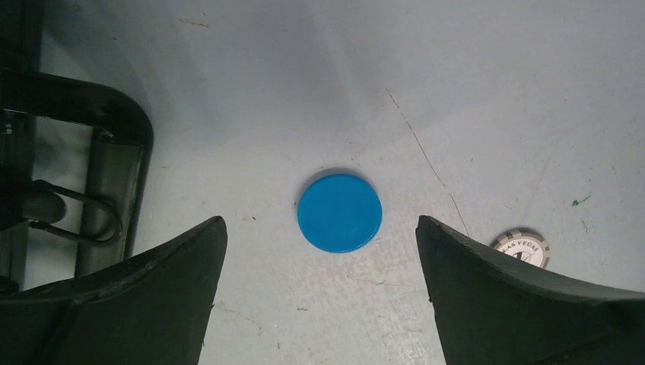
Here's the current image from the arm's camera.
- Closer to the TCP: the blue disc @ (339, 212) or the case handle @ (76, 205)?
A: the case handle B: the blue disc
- B
